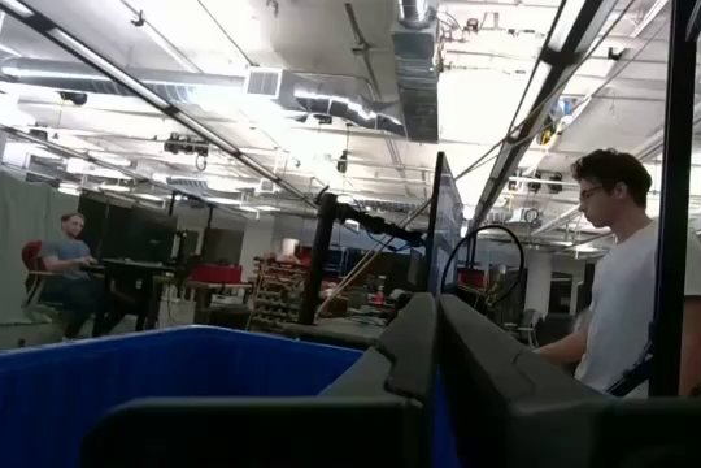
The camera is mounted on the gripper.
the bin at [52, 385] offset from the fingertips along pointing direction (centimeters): 20.7
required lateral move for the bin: left
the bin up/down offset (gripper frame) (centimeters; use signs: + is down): 19.6
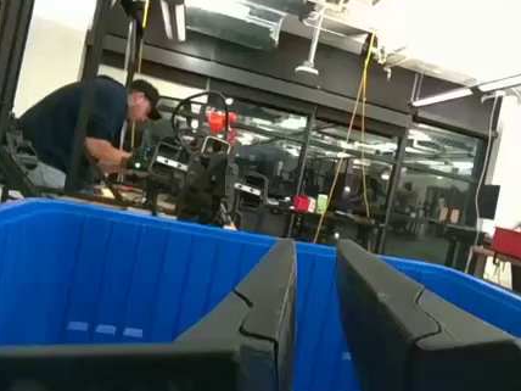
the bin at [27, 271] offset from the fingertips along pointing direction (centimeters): 26.3
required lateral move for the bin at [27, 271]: left
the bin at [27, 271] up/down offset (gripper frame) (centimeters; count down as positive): 17.5
